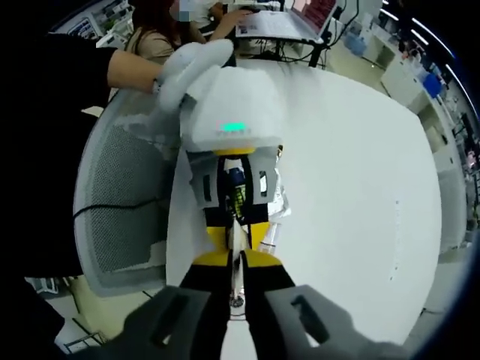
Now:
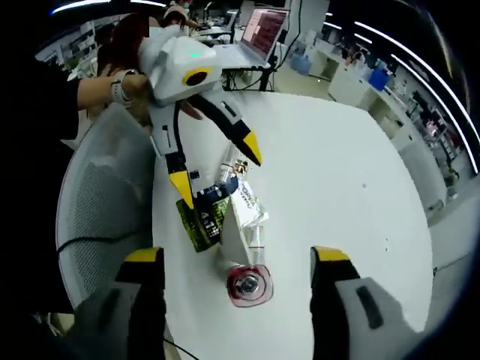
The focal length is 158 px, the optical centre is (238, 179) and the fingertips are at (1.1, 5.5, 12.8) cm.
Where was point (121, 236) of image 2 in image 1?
[139, 204]
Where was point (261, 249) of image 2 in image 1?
[272, 247]
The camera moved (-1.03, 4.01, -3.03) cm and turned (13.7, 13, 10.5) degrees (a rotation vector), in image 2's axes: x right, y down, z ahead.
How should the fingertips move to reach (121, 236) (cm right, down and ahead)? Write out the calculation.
In image 1: (139, 204)
Lens distortion: too large to triangulate
Depth by eye ≈ 22.4 cm
Right of the camera ≈ -22.0 cm
Down from the camera ≈ 10.8 cm
Offset = (right, down, depth) - fingertips = (-22.0, 10.8, 22.4) - (1.1, 5.5, 12.8) = (-23.1, 5.3, 9.6) cm
Between the fingers? no
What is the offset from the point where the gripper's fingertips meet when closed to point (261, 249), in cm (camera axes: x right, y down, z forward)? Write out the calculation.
In image 1: (272, 247)
Lens distortion: small
Corrected for the turn = (272, 247) rotated by (-13.7, -13, -10.5) degrees = (255, 289)
Shift in y = 289 - 249 = 40 px
Pixels from centre = 289 - 179 = 110 px
Depth = (focal length × move down - pixels from centre × move ahead) / shift = (158 × 4.01 - 110 × (-3.03)) / 40 = (633.58 - (-333.3)) / 40 = 966.88 / 40 = 24.2 cm
Right of the camera ≈ 3.8 cm
Down from the camera ≈ 11.6 cm
Offset = (right, down, depth) - fingertips = (3.8, 11.6, 24.2) - (1.1, 5.5, 12.8) = (2.7, 6.1, 11.4) cm
Between the fingers? no
